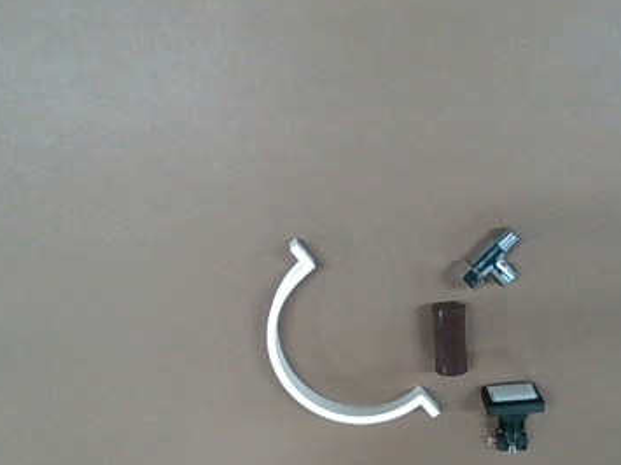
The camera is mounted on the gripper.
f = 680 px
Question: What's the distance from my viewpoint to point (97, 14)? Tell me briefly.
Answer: 57.2 cm, roughly.

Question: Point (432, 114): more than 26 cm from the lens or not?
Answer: yes

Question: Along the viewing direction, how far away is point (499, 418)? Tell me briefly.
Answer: It's 58.7 cm away.

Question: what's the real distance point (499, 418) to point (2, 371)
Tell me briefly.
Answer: That's roughly 44.9 cm.

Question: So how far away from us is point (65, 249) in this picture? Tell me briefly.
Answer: It's roughly 60.2 cm from the lens.

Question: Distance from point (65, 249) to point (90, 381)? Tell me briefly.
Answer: The distance is about 12.2 cm.

